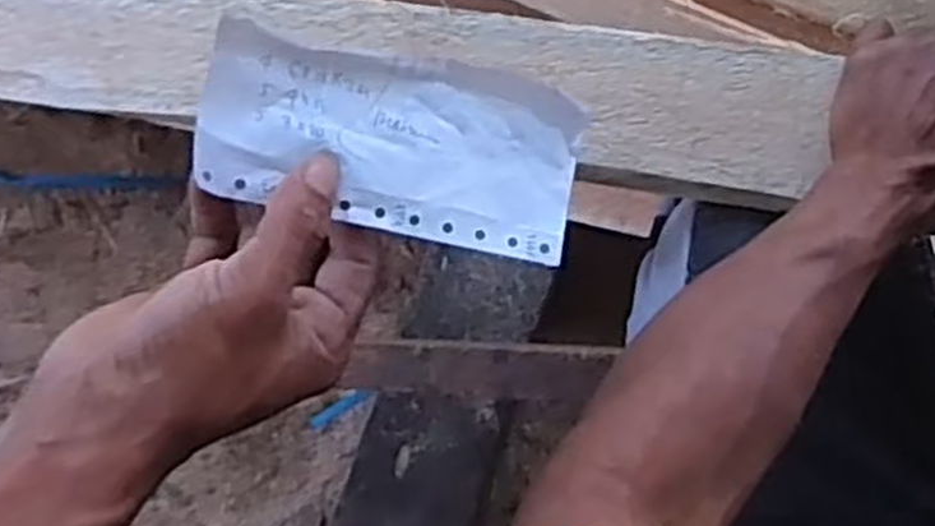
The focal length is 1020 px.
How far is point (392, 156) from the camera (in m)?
0.373
